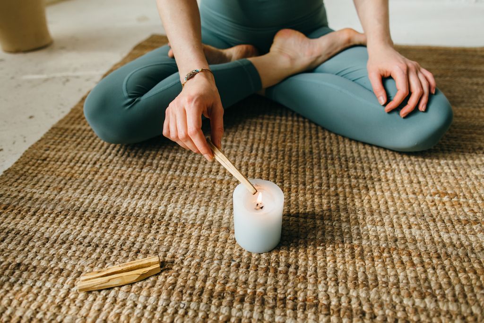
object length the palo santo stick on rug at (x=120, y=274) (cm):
11.2
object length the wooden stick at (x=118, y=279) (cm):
11.4
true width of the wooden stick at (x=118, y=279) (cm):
1.6
